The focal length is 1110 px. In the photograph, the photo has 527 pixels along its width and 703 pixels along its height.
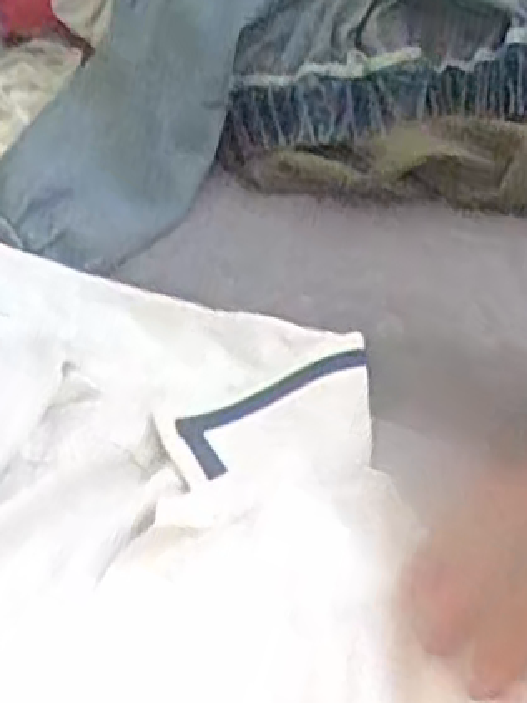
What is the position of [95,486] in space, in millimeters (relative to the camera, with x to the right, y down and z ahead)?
(-75, 60, 502)

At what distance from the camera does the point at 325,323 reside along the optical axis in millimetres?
596

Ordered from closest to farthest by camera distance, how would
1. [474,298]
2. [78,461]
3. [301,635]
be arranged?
[301,635] → [78,461] → [474,298]

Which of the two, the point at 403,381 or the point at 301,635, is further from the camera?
the point at 403,381

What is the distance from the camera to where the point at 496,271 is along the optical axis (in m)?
0.597

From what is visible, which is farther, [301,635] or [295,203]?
[295,203]

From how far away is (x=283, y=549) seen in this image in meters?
0.473

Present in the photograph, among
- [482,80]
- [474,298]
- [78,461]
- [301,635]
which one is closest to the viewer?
[301,635]

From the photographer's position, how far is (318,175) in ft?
2.178

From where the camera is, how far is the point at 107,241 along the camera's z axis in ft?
2.117

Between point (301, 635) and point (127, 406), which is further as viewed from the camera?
point (127, 406)

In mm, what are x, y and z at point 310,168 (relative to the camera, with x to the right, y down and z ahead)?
(28, -108, 667)

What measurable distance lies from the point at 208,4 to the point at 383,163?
0.166 meters

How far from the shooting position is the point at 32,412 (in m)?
0.548

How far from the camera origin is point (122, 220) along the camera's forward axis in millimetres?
661

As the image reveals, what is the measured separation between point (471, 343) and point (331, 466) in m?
0.106

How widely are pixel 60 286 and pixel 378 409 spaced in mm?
189

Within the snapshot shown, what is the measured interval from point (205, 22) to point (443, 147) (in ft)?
0.599

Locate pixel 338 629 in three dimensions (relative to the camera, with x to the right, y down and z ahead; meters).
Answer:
(0.030, 0.112, 0.445)

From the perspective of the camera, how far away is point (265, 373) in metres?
0.568

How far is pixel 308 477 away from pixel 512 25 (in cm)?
30.8

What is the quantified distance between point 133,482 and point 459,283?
8.16 inches

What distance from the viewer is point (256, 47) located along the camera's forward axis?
0.709 m
